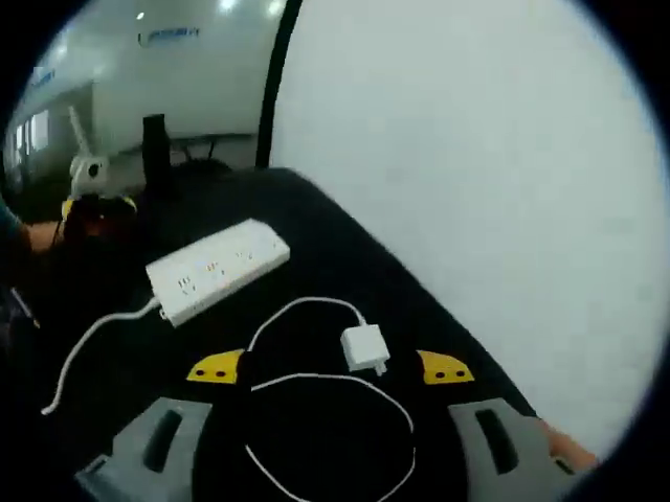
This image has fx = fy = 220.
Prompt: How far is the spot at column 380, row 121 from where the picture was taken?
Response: 14.6 inches.

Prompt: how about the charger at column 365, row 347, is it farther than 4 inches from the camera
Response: Yes.

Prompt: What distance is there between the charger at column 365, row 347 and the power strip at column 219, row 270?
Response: 7.9 inches.

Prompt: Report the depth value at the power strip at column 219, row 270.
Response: 10.0 inches.

